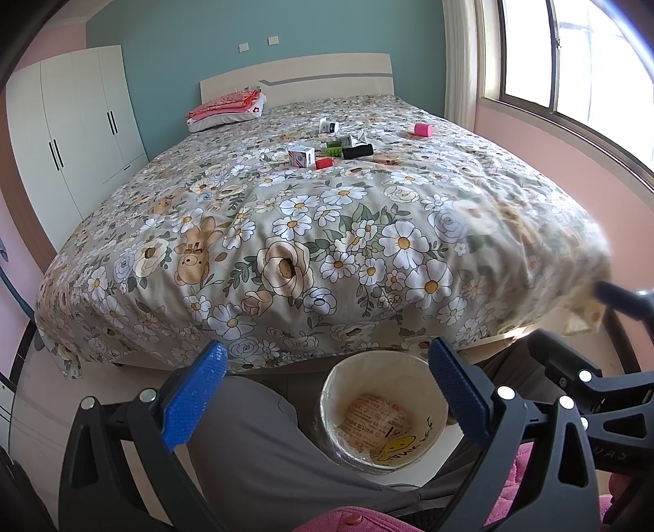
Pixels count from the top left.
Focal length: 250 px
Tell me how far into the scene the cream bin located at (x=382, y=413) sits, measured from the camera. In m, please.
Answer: about 0.633 m
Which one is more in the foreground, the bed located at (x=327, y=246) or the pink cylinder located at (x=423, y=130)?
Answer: the bed
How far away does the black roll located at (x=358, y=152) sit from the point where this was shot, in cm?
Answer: about 63.6 cm
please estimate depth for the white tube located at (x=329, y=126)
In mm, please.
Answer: about 855 mm
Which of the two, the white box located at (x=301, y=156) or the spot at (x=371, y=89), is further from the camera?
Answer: the spot at (x=371, y=89)
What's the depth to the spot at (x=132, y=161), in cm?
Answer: about 183.7 cm
